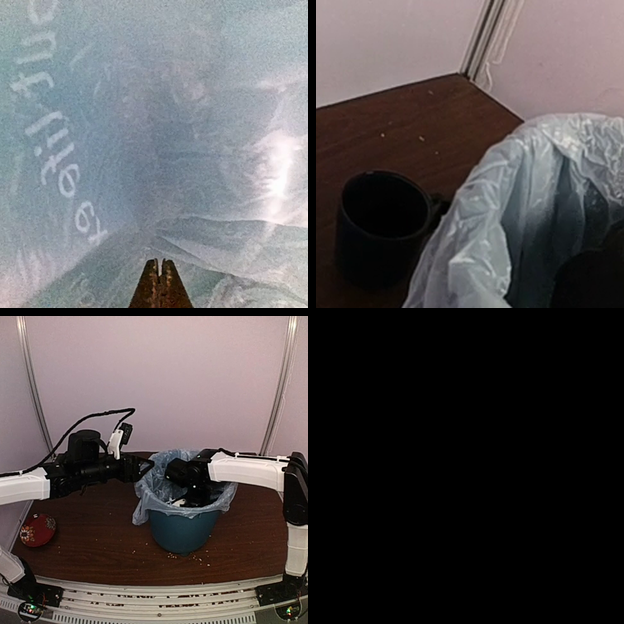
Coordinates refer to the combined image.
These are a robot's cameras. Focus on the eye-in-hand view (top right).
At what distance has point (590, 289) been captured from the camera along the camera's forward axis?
0.481 ft

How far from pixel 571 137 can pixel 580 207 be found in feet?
0.11

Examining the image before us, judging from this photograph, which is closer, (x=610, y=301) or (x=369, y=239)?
(x=610, y=301)

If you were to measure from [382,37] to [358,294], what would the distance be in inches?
15.87

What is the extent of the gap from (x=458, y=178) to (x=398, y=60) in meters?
0.25

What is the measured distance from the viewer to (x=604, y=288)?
0.14 m

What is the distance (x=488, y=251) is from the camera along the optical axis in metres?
0.13

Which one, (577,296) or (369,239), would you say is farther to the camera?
(369,239)

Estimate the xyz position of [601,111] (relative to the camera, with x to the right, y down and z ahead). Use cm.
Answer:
(23.7, -7.8, 73.8)

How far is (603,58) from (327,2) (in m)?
0.46

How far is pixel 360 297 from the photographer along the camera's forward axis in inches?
15.58

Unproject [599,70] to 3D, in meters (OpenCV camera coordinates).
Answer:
(0.227, -0.150, 0.719)

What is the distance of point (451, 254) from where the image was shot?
12.9cm

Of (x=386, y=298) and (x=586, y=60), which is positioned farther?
(x=586, y=60)

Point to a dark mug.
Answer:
(382, 227)

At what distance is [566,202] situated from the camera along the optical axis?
0.20 metres

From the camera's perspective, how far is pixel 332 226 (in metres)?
0.45

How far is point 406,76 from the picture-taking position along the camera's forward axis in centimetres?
74.1
